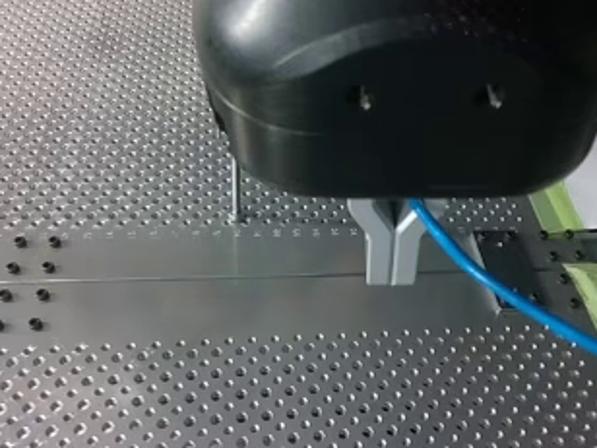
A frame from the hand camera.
Find the depth of the surface at [268, 309]. In millimeters, please.

540 mm.

Find the depth of the surface at [572, 239]. In millimeters, please.

626 mm.

Find the depth of the surface at [328, 295]. In millimeters, please.

555 mm.

Find the depth of the surface at [400, 332]. In millimeters, please.

532 mm.

Find the depth of the surface at [202, 291]. In millimeters, please.

549 mm.

Find the depth of the surface at [375, 293]. In millimeters, please.

559 mm.

